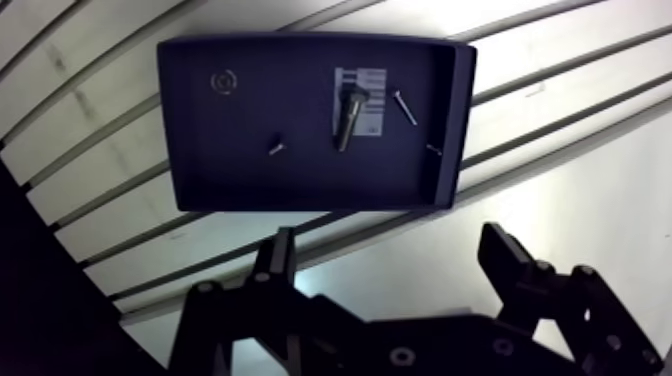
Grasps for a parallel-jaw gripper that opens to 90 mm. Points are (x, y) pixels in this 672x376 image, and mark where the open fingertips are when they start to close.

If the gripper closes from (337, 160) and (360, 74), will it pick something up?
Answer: Yes

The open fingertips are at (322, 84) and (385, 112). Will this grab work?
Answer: Yes

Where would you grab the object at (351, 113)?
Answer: [[325, 111], [370, 125]]

